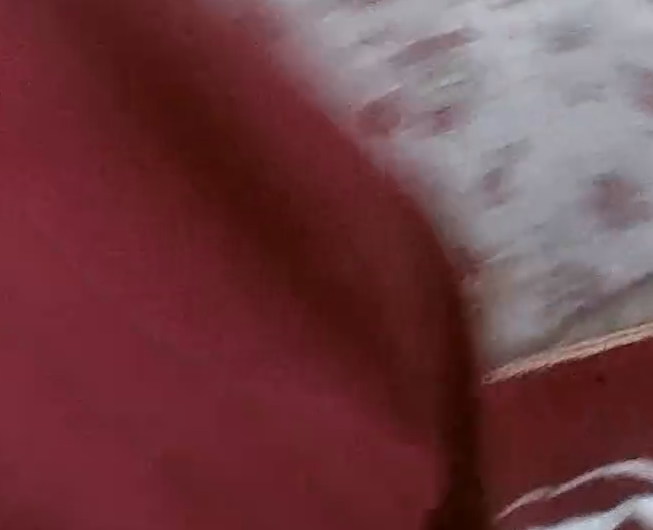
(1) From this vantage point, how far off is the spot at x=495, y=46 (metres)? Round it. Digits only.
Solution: 0.31
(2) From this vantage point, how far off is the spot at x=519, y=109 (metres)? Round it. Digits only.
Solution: 0.30
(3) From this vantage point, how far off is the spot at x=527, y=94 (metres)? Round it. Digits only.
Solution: 0.30
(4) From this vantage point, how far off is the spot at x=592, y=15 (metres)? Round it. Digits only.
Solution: 0.28
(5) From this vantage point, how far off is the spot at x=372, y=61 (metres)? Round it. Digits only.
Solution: 0.34
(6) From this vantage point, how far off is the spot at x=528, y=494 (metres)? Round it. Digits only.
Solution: 0.23
